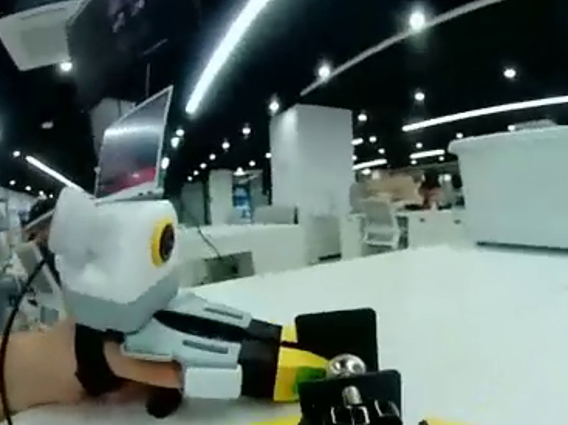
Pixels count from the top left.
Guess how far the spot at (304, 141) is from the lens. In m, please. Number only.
4.916

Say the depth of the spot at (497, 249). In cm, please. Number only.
64.6

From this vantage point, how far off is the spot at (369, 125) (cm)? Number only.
526.7

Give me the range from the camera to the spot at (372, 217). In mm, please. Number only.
3441

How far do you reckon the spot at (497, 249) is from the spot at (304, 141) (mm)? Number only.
4431

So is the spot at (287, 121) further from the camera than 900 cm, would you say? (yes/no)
no

